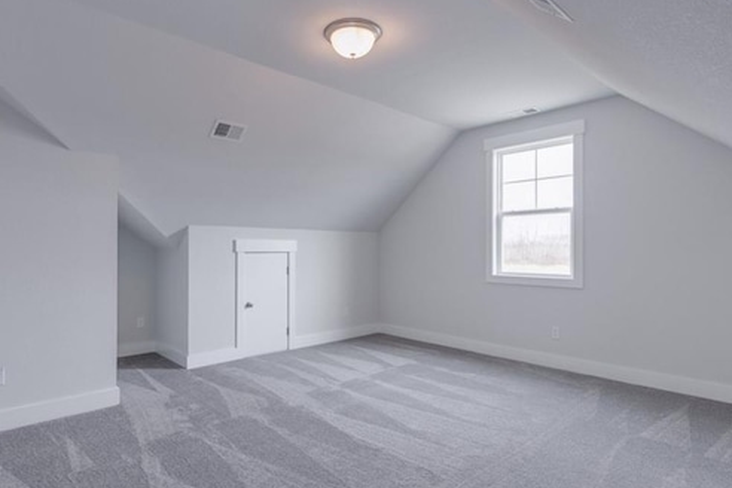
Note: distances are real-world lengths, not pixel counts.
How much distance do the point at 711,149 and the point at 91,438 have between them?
16.5 feet

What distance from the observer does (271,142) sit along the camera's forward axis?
13.3 ft

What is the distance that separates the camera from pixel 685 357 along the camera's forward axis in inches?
150

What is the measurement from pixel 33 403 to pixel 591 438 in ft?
12.4

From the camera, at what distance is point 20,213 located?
9.55ft

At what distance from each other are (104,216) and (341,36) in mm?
2210

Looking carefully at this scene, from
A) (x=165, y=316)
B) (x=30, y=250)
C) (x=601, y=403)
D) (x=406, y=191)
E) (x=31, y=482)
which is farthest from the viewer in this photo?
(x=406, y=191)

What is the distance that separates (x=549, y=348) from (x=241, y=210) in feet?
11.5

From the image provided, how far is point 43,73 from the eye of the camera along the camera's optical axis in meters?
2.72

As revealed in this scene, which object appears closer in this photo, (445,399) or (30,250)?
(30,250)

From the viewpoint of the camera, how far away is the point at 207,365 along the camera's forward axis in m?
4.37

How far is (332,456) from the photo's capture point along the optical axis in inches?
101

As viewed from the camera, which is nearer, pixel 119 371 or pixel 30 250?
pixel 30 250

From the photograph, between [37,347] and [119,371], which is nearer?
[37,347]

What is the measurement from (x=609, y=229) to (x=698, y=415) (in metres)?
1.68

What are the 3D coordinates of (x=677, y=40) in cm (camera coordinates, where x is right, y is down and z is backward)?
(108, -70, -159)

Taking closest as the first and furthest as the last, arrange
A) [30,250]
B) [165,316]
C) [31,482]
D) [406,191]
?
[31,482] < [30,250] < [165,316] < [406,191]

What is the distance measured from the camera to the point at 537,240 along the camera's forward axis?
15.7 feet

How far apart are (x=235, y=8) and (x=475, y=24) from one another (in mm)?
1465

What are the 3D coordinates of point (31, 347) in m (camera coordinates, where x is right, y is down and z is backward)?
(-2.34, 0.72, -2.95)

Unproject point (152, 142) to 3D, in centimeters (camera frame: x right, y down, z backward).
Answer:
(-174, -82, -349)

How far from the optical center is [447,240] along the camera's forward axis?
5483 mm

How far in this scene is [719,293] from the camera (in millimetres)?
3667
